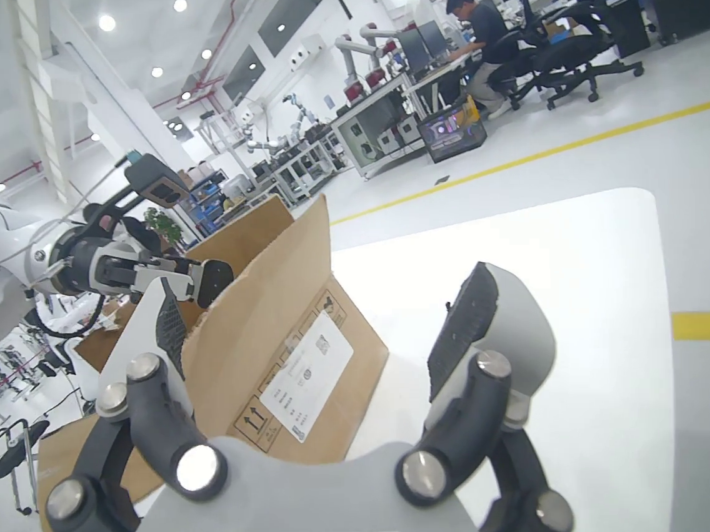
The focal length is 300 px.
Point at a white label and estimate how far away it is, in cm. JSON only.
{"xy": [297, 394], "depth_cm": 31.1}
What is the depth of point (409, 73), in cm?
316.9
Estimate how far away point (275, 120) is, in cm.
635.0
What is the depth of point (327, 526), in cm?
5.0
